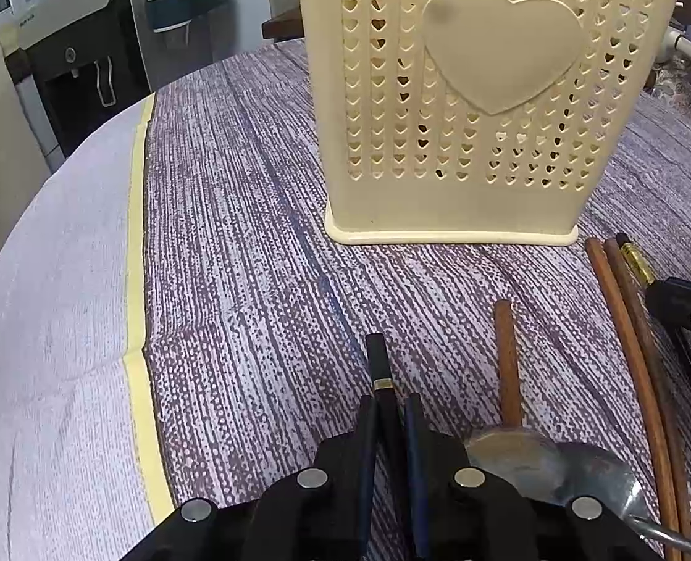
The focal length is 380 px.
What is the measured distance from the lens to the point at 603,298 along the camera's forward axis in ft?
0.49

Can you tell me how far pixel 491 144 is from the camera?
0.14m

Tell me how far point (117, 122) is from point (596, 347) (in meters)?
0.44

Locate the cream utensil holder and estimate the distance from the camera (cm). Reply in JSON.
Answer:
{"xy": [475, 80], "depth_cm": 11.3}

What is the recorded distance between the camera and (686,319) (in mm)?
112

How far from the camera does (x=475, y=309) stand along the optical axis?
152mm

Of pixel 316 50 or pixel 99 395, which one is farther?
pixel 99 395

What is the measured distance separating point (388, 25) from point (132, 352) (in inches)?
6.42

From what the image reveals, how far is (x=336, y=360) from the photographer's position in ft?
0.46

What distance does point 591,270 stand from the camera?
161 millimetres

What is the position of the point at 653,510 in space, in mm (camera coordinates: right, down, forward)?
(112, 84, 85)

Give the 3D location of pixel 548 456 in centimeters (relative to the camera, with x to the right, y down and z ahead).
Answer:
(6.1, 5.3, 9.4)

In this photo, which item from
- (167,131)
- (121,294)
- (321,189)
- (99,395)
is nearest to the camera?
(99,395)

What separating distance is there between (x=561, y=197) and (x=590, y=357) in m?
0.07

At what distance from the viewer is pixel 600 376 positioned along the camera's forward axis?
125mm

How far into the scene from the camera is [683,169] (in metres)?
0.23

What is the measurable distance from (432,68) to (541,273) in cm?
10.5

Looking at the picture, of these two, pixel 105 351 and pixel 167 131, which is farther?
pixel 167 131
